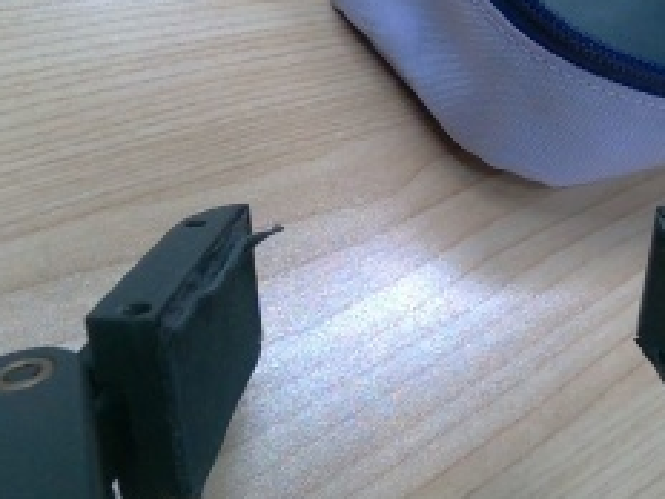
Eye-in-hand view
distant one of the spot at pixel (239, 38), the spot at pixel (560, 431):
the spot at pixel (239, 38)
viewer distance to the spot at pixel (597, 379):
133 mm
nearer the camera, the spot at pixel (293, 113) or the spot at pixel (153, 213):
the spot at pixel (153, 213)
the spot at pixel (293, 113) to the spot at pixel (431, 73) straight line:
36 mm
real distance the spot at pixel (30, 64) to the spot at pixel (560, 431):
144 mm
